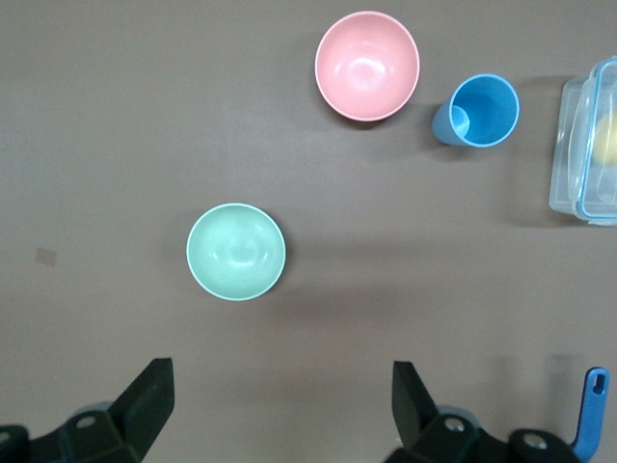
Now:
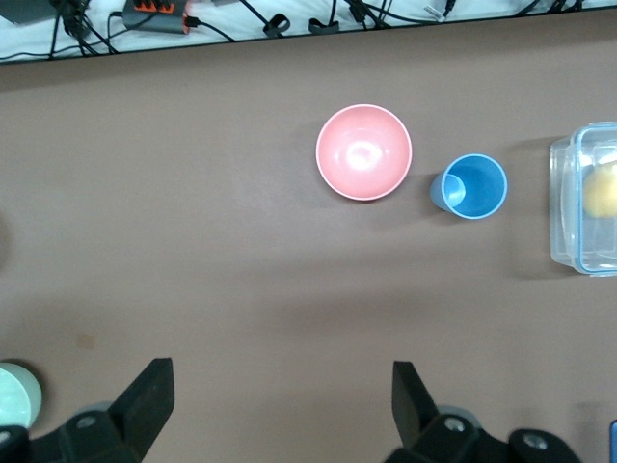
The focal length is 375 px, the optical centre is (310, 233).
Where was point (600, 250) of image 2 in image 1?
[603, 194]
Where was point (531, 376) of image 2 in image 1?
[514, 325]
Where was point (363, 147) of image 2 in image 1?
[367, 63]
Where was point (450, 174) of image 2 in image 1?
[455, 103]
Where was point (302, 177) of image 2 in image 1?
[296, 94]
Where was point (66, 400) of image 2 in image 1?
[22, 319]
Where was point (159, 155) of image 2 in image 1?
[138, 54]
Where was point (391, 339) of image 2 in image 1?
[377, 276]
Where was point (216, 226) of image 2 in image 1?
[198, 140]
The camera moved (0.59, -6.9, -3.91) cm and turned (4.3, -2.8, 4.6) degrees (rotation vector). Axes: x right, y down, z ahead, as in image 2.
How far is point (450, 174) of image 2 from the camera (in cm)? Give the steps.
Match in image 1: (455, 103)
Lens distortion: small
Corrected for the turn = (455, 103) rotated by (-4.3, 2.8, -4.6) degrees = (463, 120)
Shift in y = 120 - 174 = -54 px
Pixels from centre = 120 - 233 = -113 px
Depth = (focal length * move down - pixels from centre * move ahead) / shift = (375 * (-6.9) - (-113) * (-3.91)) / (-54) = (-2587.5 - 441.83) / (-54) = -3029.33 / (-54) = 56.1 cm
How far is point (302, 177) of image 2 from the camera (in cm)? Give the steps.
Match in image 1: (296, 94)
Lens distortion: small
Corrected for the turn = (296, 94) rotated by (-4.3, 2.8, -4.6) degrees = (305, 126)
Shift in y = 126 - 177 = -51 px
Pixels from centre = 126 - 233 = -107 px
Depth = (focal length * move down - pixels from centre * move ahead) / shift = (375 * (-6.9) - (-107) * (-3.91)) / (-51) = (-2587.5 - 418.37) / (-51) = -3005.87 / (-51) = 58.9 cm
